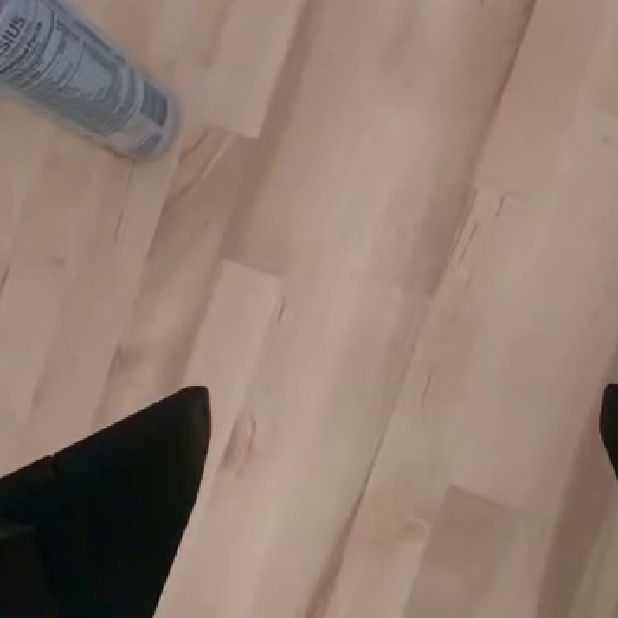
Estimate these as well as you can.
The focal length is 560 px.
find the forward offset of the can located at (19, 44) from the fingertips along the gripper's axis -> The can located at (19, 44) is 163 millimetres ahead.
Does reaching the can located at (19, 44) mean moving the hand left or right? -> Left!
